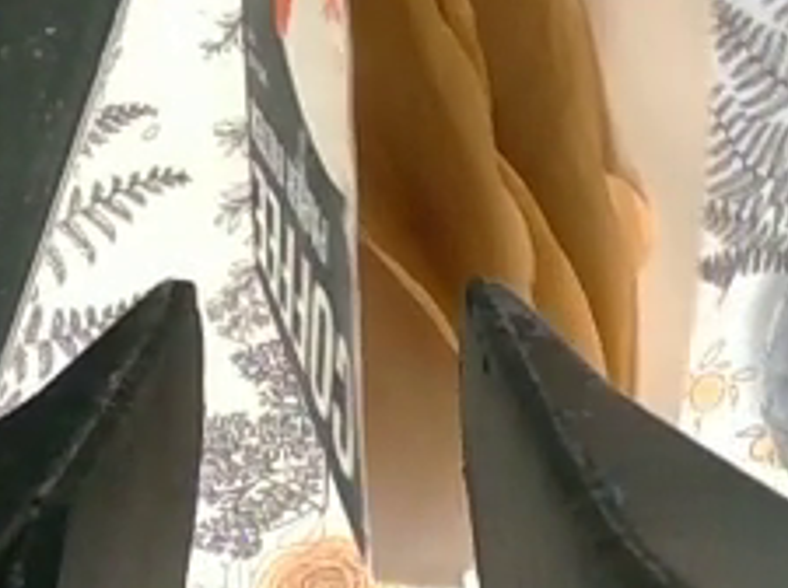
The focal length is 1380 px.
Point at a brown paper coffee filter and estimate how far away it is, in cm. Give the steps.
Position in the image: (541, 50)
Edge pixels: (495, 123), (599, 80)
Span in pixels = sqrt((599 - 495)^2 + (123 - 80)^2) = 113 px
Real span ≈ 2.1 cm
Depth = focal length * real span / span in pixels = 1380 * 2.1 / 113 = 25.6 cm
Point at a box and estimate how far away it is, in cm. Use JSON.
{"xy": [656, 33], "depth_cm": 24.2}
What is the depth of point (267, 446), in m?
0.383
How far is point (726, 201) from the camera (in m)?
0.383
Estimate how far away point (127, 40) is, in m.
0.336
